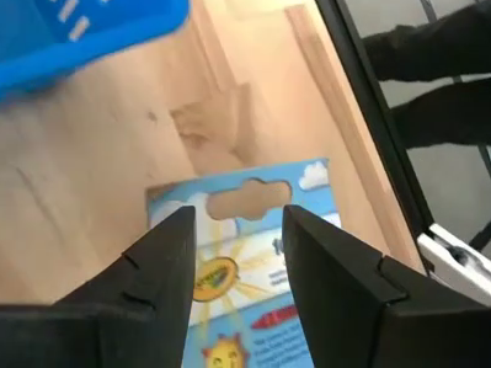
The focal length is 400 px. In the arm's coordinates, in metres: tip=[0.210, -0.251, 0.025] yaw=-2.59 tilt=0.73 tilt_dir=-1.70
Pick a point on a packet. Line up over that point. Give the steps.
Packet: pixel (243, 260)
Going straight down, the gripper lands at: (185, 222)
Gap right in the image ≈ 0.024 m
Gap up in the image ≈ -0.013 m
Image right, in the arm's axes = (cos(yaw), sin(yaw)) = (cos(-2.59), sin(-2.59)) = (-0.852, -0.524)
Image up, in the arm's axes = (-sin(yaw), cos(yaw)) = (0.524, -0.852)
Move = gap right * image right + gap up * image up = 0.024 * (-0.852, -0.524) + (-0.013) * (0.524, -0.852) = (-0.027, -0.002) m
New position = tip + move = (0.210, -0.251) + (-0.027, -0.002) = (0.183, -0.253) m
Distance to move = sqrt((-0.027)^2 + (-0.002)^2) = 0.027 m
Lined up before the move (within 0.02 m)? 0.027 >= 0.02, so no
